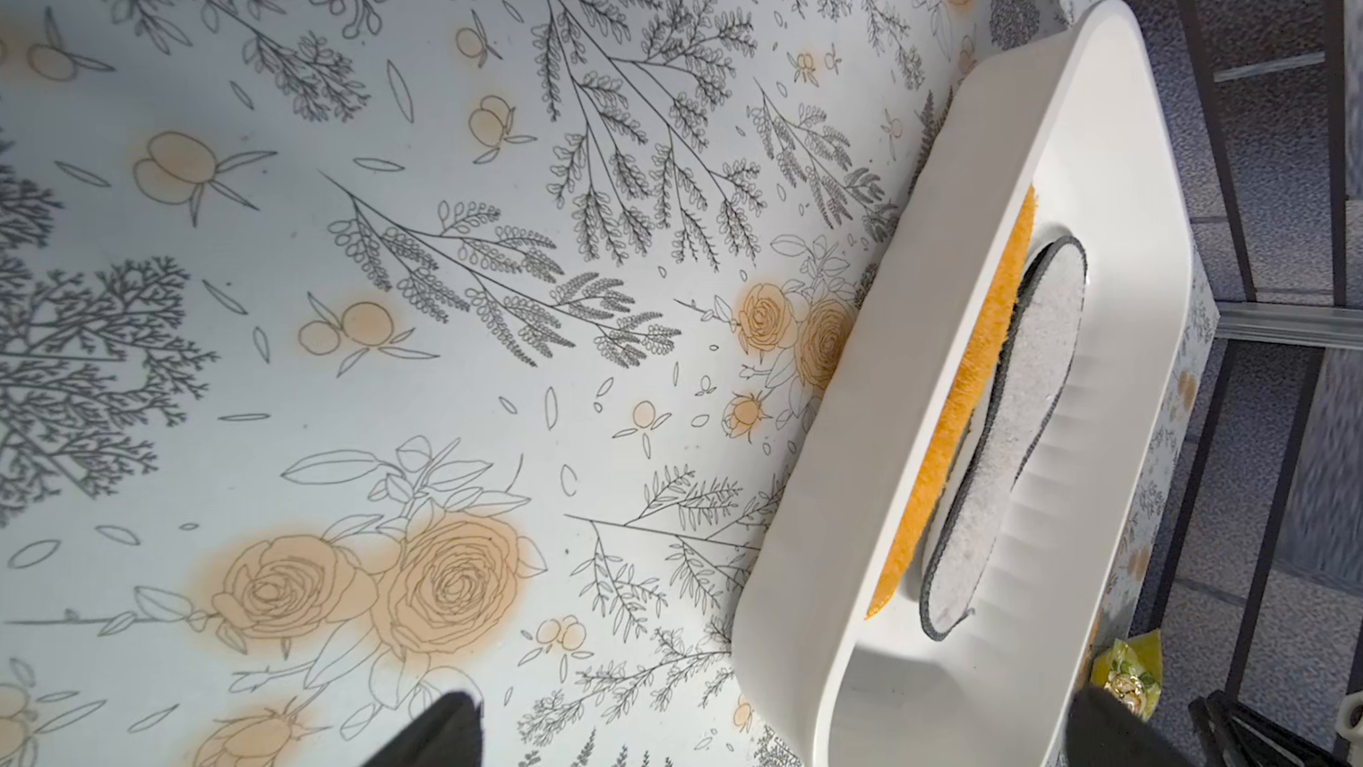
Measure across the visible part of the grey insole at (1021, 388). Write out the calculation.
True span: about 25.3 cm
Opposite edges: (931, 637), (1076, 241)
Span in pixels = sqrt((1076 - 931)^2 + (637 - 241)^2) = 422 px
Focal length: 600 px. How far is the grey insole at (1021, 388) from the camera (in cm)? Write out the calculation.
Distance from the camera = focal length * true span / span in pixels = 600 * 25.3 / 422 = 36.0 cm
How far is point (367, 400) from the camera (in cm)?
16.1
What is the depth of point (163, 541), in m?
0.14
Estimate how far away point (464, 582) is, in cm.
18.6
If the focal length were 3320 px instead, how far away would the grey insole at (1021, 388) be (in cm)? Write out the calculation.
Distance from the camera = focal length * true span / span in pixels = 3320 * 25.3 / 422 = 199.0 cm
